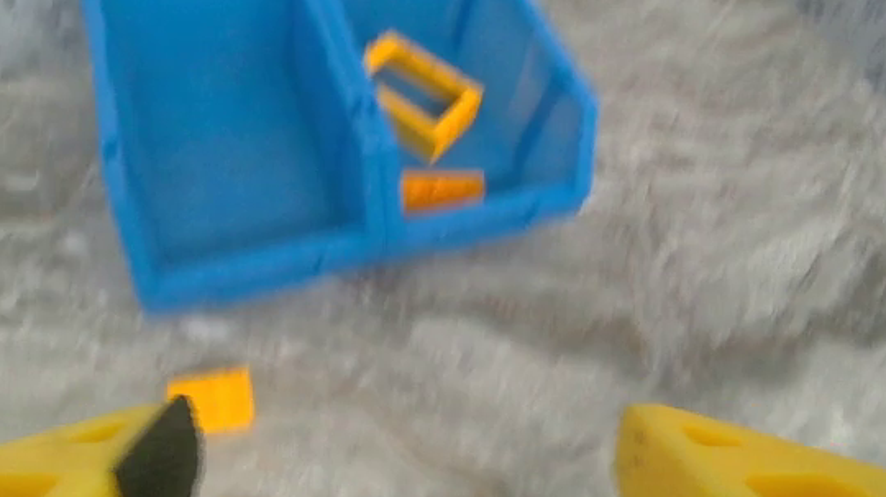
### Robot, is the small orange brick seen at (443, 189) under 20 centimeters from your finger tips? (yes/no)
no

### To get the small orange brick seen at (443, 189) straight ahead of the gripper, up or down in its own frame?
down

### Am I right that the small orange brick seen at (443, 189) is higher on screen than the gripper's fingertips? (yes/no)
yes

